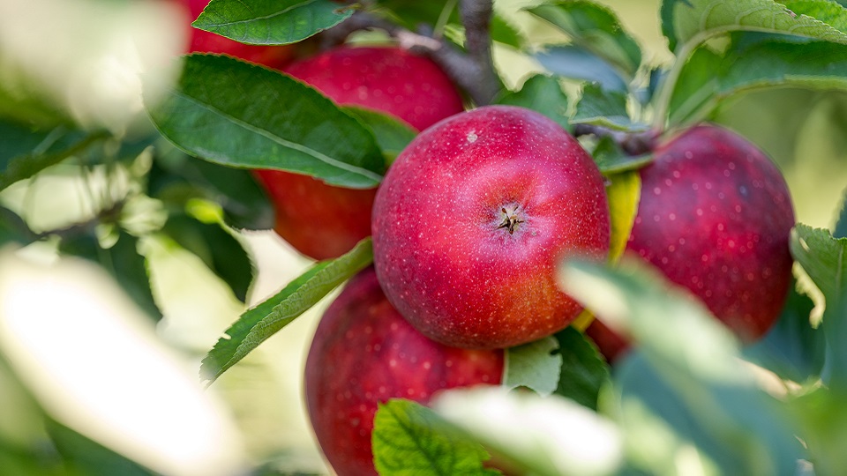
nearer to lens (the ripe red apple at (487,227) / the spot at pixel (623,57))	ripe red apple at (487,227)
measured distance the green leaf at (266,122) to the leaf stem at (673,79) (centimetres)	13.3
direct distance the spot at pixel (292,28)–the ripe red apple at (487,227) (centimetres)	8.9
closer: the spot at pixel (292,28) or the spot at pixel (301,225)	spot at pixel (292,28)
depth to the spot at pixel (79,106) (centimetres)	47.4
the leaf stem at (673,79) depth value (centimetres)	45.6
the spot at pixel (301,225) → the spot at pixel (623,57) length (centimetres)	12.5
